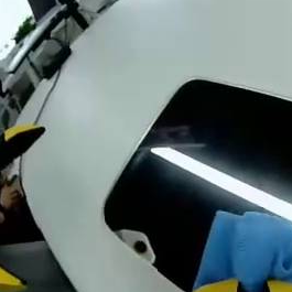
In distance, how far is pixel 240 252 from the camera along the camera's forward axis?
9.5 centimetres

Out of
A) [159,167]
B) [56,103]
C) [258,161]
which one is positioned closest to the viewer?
[258,161]

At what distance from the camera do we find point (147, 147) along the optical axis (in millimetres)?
212

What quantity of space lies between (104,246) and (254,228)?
0.147m

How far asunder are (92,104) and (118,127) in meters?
0.094

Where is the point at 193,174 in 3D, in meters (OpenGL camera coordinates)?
(0.035, -0.021, -0.169)

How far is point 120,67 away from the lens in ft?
1.115

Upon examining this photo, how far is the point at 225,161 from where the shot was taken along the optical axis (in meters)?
0.158

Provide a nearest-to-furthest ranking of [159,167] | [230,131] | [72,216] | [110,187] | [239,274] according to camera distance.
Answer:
[239,274] → [230,131] → [159,167] → [110,187] → [72,216]

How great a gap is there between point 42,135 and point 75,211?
0.218m

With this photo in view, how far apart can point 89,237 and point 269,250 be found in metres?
0.176

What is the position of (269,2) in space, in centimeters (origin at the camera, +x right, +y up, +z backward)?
(14.3, 20.6, -24.5)

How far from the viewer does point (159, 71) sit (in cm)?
27.5

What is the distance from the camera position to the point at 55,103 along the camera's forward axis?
44.1cm

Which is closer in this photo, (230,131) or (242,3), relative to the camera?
(230,131)

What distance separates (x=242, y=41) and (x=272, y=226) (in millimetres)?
209

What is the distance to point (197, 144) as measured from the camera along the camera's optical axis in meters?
0.180

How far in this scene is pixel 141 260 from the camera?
16.4 centimetres

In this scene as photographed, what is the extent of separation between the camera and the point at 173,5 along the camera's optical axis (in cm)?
38.7

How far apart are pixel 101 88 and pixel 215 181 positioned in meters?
0.243

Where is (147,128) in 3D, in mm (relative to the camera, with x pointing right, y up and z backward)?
(1, 17, -233)

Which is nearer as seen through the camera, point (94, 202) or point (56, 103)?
point (94, 202)

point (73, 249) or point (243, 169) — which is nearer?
point (243, 169)
